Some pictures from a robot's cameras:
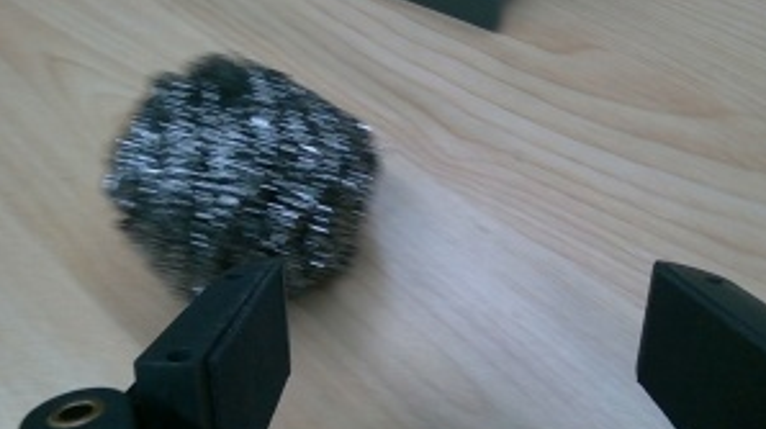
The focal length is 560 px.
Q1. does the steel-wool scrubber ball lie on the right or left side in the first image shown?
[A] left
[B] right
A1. A

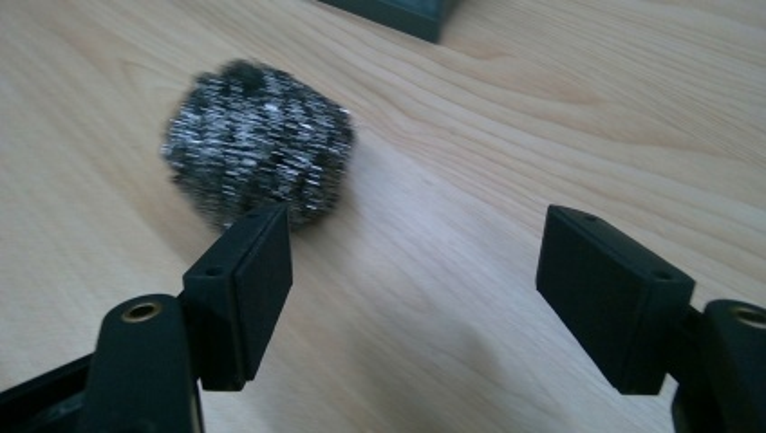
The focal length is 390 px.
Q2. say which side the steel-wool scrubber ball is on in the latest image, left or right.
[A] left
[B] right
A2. A

